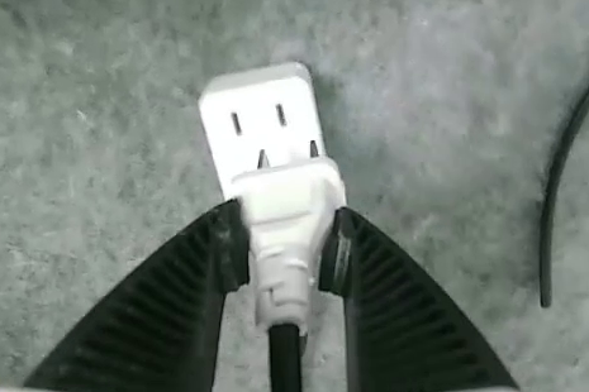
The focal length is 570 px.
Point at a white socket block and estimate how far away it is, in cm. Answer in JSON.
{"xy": [261, 115], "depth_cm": 15.0}
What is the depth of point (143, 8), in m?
0.156
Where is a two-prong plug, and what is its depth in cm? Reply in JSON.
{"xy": [279, 190], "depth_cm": 12.7}
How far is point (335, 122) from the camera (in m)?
0.173
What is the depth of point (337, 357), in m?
0.208
